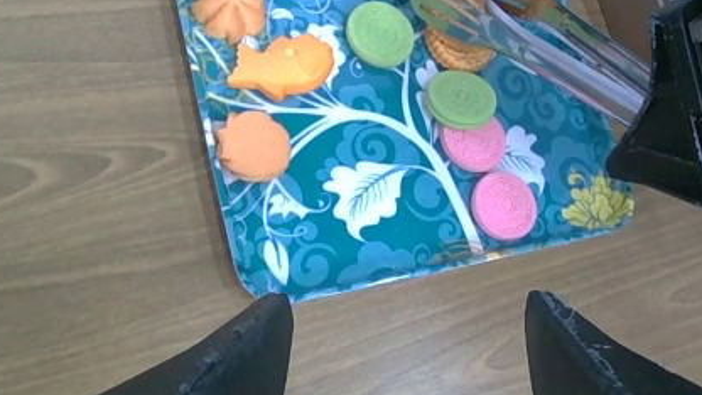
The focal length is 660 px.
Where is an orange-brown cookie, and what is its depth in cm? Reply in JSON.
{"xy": [456, 51], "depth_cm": 42.3}
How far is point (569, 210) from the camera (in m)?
0.436
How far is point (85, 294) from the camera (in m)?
0.320
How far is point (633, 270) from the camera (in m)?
0.447
